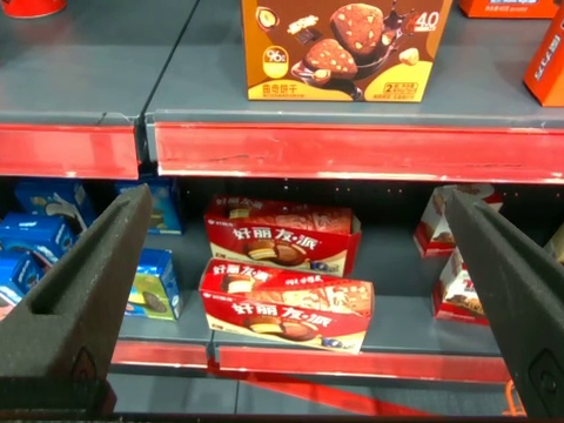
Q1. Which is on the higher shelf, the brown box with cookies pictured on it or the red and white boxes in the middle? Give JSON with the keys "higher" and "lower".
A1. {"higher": "brown box with cookies pictured on it", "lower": "red and white boxes in the middle"}

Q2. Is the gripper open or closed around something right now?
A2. The gripper is open, with nothing held between its fingers.

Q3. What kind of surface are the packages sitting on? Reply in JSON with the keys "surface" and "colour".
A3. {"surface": "shelf", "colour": "grey"}

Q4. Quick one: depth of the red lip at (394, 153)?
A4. 0.287 meters.

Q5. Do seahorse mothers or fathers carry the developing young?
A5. Seahorse fathers carry the developing young in a pouch.

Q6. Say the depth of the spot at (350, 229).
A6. 0.552 meters.

